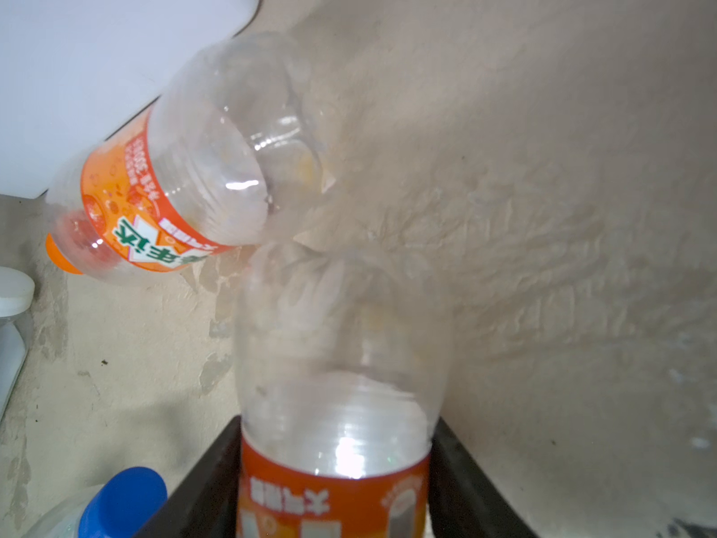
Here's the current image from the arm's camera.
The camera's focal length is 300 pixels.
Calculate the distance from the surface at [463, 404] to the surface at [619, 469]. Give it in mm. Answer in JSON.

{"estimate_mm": 43}

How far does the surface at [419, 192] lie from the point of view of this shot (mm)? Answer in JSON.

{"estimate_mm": 118}

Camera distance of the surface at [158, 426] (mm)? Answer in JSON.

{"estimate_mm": 171}

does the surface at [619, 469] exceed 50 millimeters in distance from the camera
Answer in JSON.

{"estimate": true}

